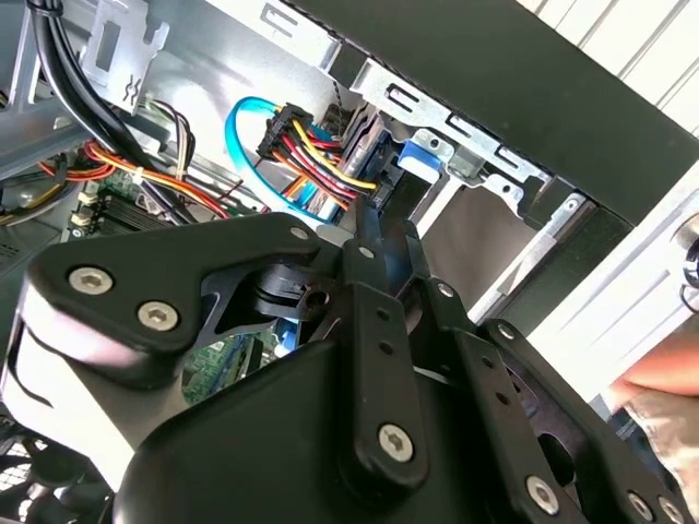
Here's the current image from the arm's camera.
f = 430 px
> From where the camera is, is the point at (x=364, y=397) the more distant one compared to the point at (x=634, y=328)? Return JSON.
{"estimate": false}
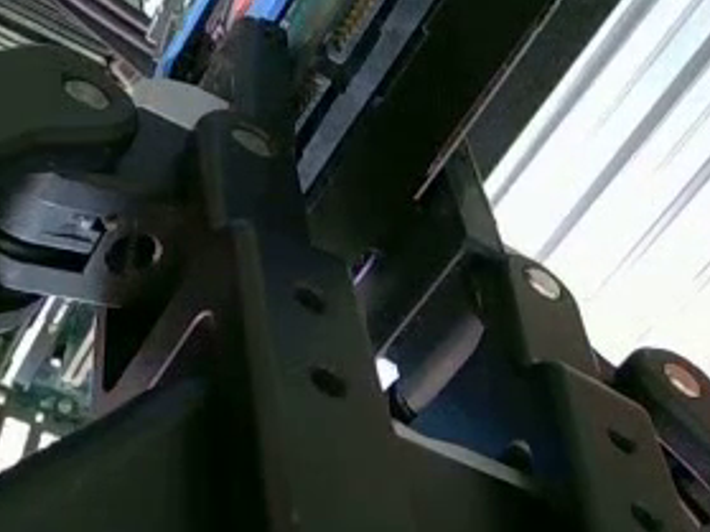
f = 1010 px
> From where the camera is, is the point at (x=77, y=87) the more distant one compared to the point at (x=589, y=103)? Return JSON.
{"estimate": false}
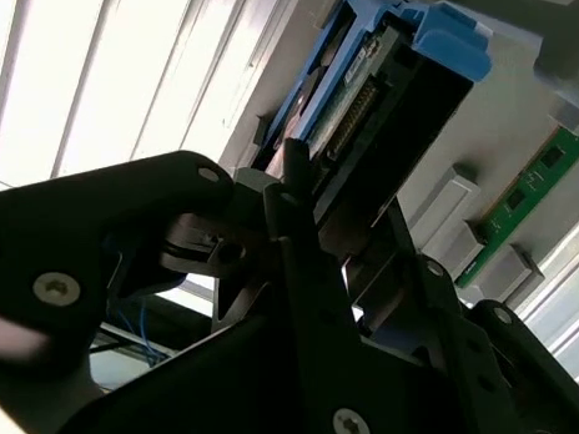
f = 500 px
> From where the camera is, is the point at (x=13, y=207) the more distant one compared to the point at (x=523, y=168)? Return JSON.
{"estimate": false}
